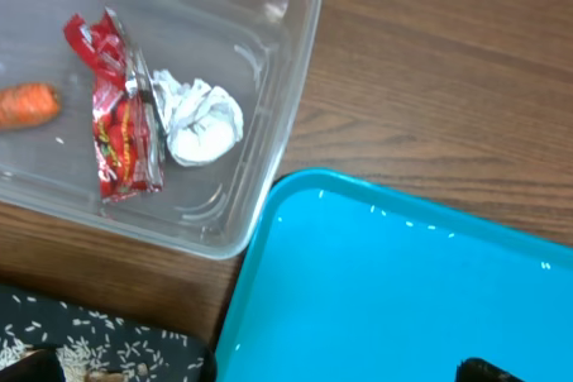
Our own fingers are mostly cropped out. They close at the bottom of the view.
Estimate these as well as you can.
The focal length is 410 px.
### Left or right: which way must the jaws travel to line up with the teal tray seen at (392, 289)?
Right

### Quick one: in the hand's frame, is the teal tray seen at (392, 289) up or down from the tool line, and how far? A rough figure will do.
Down by 0.13 metres

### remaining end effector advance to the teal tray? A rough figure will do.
0.22 metres

